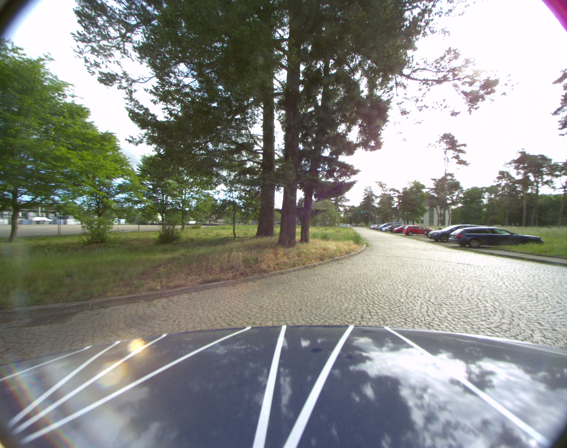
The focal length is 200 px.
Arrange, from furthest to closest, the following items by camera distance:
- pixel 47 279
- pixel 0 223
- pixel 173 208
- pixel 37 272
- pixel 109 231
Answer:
pixel 173 208, pixel 0 223, pixel 109 231, pixel 37 272, pixel 47 279

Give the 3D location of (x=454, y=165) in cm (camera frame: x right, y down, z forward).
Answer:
(3726, -1341, 4367)

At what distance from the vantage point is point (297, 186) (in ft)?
28.5

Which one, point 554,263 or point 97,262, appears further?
point 554,263

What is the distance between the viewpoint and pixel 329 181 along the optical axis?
1075 centimetres

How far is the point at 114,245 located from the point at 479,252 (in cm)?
2214

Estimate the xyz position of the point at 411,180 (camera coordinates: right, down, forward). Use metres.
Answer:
(46.93, -16.77, 73.55)

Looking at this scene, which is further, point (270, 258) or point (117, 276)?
point (270, 258)

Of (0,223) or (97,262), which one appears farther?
(0,223)

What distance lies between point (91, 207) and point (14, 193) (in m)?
5.92

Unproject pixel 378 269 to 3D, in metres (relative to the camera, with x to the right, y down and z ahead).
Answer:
(3.57, 1.65, 7.56)

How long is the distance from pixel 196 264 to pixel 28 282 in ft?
12.1

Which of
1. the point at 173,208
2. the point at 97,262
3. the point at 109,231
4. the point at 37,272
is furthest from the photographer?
the point at 173,208

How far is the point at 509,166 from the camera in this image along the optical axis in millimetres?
50714

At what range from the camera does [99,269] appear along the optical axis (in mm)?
5943

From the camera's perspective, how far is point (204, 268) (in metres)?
6.30

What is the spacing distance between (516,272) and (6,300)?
46.5 feet

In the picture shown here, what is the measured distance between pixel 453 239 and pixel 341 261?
11.6 metres

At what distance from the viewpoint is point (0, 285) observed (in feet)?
15.0

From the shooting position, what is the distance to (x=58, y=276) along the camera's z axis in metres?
4.92

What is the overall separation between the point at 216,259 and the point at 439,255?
463 inches

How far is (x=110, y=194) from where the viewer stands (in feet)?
66.5

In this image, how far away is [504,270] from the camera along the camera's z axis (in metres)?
7.48
